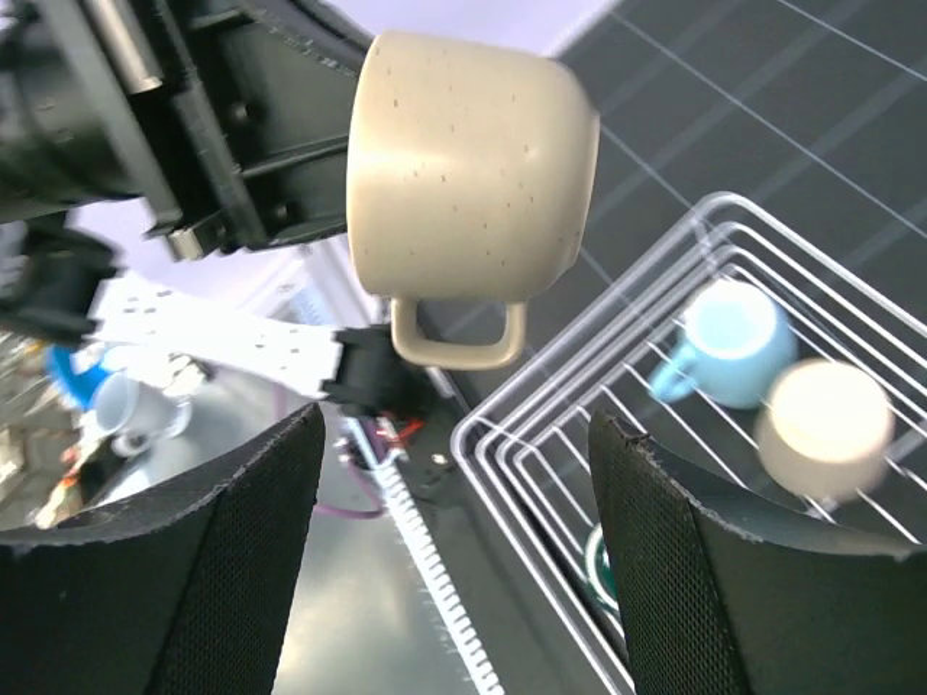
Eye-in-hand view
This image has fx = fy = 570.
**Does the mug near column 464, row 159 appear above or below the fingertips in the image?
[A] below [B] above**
[B]

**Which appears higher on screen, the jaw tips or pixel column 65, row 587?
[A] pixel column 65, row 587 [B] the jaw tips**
[B]

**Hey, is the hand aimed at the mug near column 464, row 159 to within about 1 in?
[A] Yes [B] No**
[B]

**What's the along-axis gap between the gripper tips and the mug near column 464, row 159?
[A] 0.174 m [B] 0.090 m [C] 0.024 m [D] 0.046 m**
[C]

